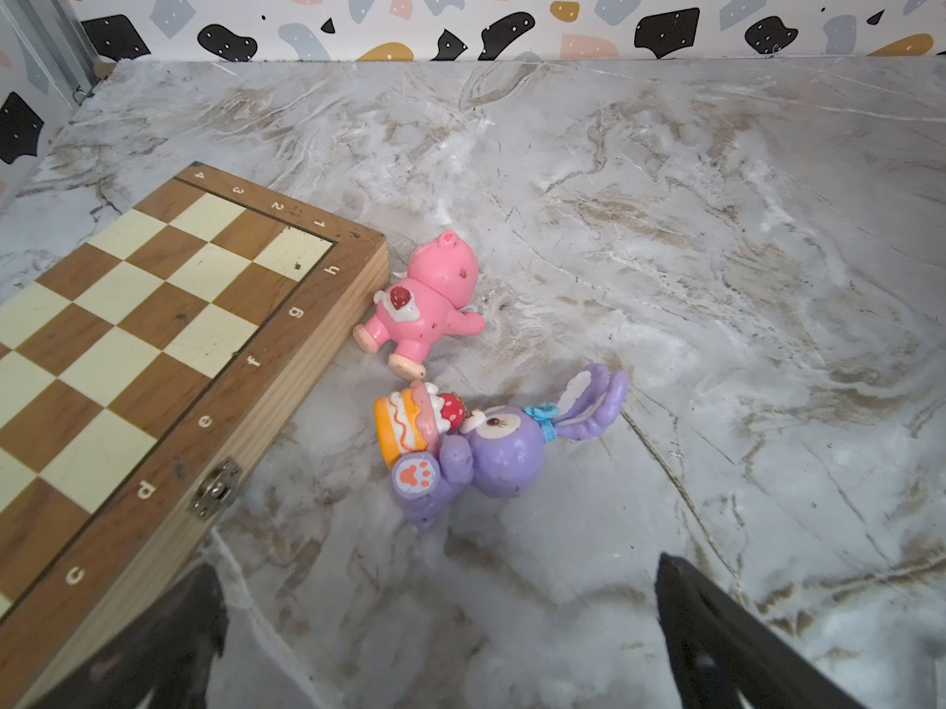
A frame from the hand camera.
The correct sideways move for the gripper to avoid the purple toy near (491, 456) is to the left.
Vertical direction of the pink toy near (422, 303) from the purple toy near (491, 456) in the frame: up
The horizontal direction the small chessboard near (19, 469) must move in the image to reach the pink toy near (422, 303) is right.
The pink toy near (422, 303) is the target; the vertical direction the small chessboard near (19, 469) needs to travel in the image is up.
